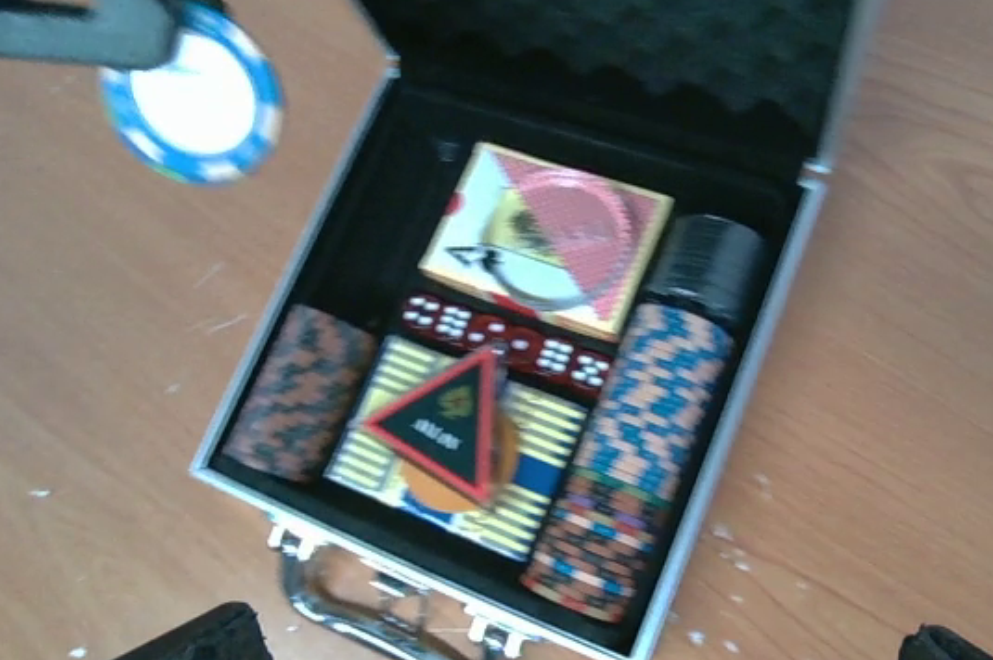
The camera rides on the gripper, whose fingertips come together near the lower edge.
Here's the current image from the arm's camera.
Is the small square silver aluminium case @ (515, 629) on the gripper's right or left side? The side of the gripper that the small square silver aluminium case @ (515, 629) is on is the left.
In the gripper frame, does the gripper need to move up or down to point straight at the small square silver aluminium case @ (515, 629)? In the end effector's frame, the vertical direction toward the small square silver aluminium case @ (515, 629) is down.
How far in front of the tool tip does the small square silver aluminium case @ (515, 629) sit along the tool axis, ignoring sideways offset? In the pointing direction, the distance still to close between the jaws and the small square silver aluminium case @ (515, 629) is 131 mm.
